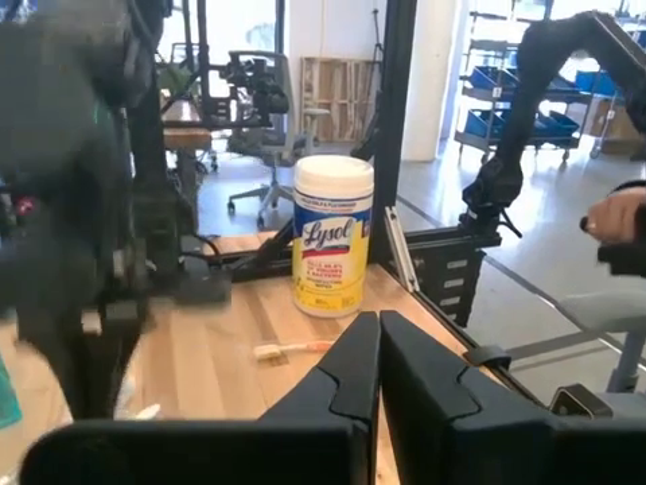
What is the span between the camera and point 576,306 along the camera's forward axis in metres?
0.79

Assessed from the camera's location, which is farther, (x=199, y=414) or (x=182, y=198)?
(x=182, y=198)

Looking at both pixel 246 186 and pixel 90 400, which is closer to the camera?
pixel 90 400

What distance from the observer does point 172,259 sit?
660 mm

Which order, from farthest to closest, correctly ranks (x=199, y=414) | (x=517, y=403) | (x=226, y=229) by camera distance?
(x=226, y=229) → (x=199, y=414) → (x=517, y=403)

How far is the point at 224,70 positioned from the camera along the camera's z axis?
2492 millimetres

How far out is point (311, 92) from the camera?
4.97 meters

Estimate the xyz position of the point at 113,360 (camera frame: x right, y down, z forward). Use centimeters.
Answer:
(-13.4, 7.6, 28.4)

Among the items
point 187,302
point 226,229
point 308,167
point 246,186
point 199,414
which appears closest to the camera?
point 187,302

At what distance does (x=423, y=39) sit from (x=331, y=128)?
1420 millimetres

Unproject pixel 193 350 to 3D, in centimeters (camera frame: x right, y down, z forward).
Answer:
(-16.3, 13.6, 55.2)

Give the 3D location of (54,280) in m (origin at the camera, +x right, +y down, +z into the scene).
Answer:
(-0.141, 0.020, 0.233)

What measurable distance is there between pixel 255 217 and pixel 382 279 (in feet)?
8.14

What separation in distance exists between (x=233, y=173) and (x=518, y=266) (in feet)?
8.20

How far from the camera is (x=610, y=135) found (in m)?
5.13

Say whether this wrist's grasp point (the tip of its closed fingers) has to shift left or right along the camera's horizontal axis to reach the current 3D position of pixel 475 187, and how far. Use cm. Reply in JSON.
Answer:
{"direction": "right", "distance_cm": 28.6}

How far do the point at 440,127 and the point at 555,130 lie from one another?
141.5cm

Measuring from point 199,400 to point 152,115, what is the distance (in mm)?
353

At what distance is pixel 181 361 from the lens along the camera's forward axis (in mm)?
533

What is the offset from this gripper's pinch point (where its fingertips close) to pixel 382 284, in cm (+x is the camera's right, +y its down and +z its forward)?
(8.5, 5.0, 61.3)

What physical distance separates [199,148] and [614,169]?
5.06 m

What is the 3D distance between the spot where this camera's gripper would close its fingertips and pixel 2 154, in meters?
0.20

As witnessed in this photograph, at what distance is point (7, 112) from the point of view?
0.21 m

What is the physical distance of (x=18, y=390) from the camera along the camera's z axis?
1.583 ft

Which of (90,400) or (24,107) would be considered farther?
(90,400)

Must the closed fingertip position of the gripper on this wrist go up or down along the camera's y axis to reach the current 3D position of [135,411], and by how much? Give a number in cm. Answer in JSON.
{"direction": "down", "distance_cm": 15.6}

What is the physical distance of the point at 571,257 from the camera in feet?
9.32
